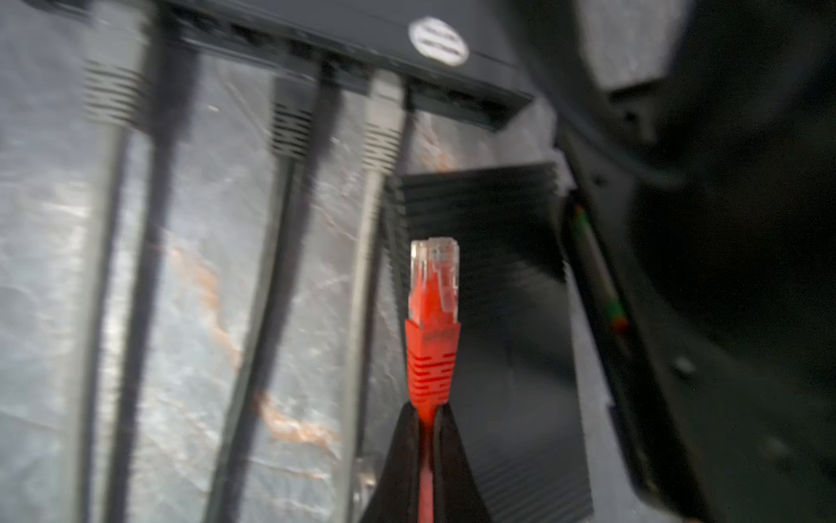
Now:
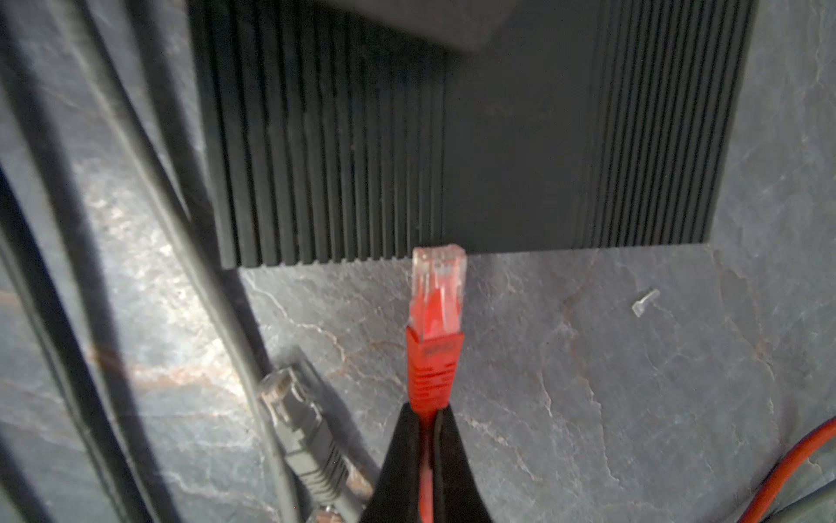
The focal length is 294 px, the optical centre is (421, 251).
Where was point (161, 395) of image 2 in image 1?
[284, 447]
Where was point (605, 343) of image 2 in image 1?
[604, 478]
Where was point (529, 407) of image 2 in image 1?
out of view
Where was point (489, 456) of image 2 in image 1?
out of view
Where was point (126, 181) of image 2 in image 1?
[339, 275]
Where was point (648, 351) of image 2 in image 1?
[631, 493]
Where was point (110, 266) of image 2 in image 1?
[301, 330]
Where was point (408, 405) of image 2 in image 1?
on the gripper
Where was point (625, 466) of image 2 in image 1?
out of view
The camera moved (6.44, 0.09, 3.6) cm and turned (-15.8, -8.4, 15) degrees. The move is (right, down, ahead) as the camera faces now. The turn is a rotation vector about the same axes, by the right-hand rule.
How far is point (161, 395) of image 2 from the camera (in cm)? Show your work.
Match in image 1: (284, 447)
Lens distortion: small, but non-square pixels can throw off triangulation
Depth ≈ 9.3 cm
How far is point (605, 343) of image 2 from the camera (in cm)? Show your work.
Match in image 1: (604, 478)
Lens distortion: small, but non-square pixels can throw off triangulation
Depth ≈ 13.0 cm
